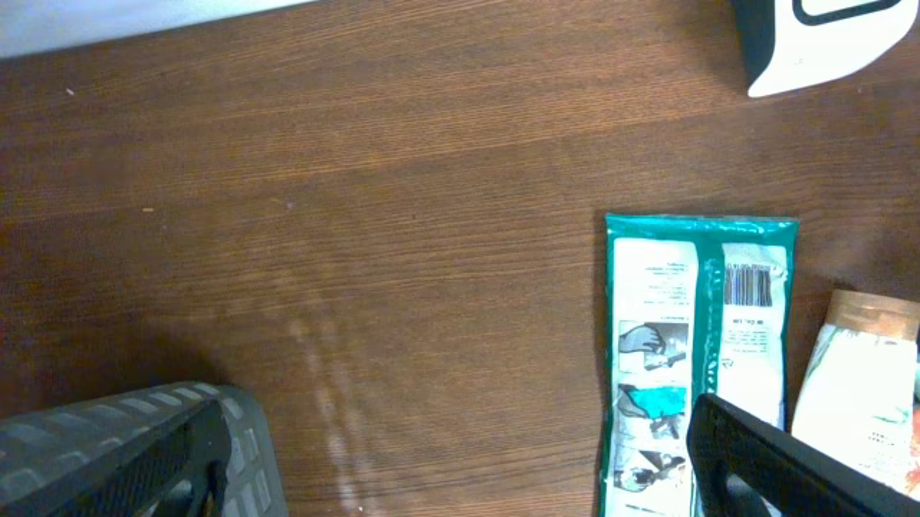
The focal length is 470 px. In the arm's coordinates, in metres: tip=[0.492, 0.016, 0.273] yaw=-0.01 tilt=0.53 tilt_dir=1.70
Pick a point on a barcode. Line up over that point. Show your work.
Barcode: at (745, 275)
Going straight down, the gripper lands at: (486, 324)
Gap right in the image ≈ 0.193 m
Gap up in the image ≈ 0.041 m
Image right, in the arm's axes = (cos(yaw), sin(yaw)) = (cos(-0.01), sin(-0.01)) = (1.000, -0.010)
Image up, in the arm's axes = (-sin(yaw), cos(yaw)) = (0.010, 1.000)
Move = gap right × image right + gap up × image up = 0.193 × (1.000, -0.010) + 0.041 × (0.010, 1.000) = (0.193, 0.039) m
Goal = tip + move = (0.492, 0.016) + (0.193, 0.039) = (0.685, 0.055) m
Distance to move = √(0.193² + 0.039²) = 0.197 m
Lined up before the move (within 0.02 m)? 0.197 ≥ 0.02, so no
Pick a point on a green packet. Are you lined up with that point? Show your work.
Green packet: at (700, 270)
Going straight down, the gripper lands at: (486, 324)
Gap right in the image ≈ 0.160 m
Gap up in the image ≈ 0.044 m
Image right, in the arm's axes = (cos(yaw), sin(yaw)) = (cos(-0.01), sin(-0.01)) = (1.000, -0.010)
Image up, in the arm's axes = (-sin(yaw), cos(yaw)) = (0.010, 1.000)
Move = gap right × image right + gap up × image up = 0.160 × (1.000, -0.010) + 0.044 × (0.010, 1.000) = (0.160, 0.042) m
Goal = tip + move = (0.492, 0.016) + (0.160, 0.042) = (0.652, 0.058) m
Distance to move = √(0.160² + 0.042²) = 0.165 m
Lined up (within 0.02 m)? 0.165 ≥ 0.02, so no
